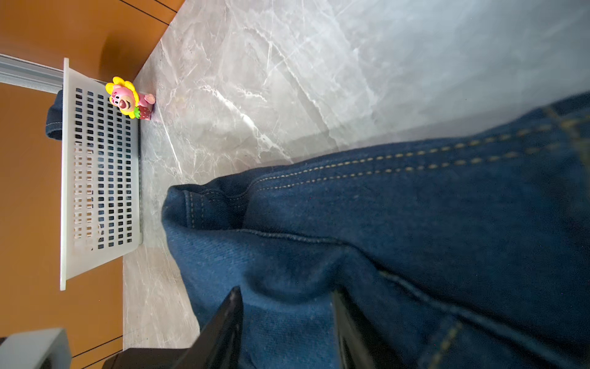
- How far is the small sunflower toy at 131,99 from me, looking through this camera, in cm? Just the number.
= 33.2
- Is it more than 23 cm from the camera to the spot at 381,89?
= No
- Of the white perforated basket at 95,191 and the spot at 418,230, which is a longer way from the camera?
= white perforated basket at 95,191
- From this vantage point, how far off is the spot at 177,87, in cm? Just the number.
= 28.5
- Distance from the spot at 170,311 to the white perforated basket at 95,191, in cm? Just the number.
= 22.0
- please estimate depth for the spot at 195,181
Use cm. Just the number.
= 24.4
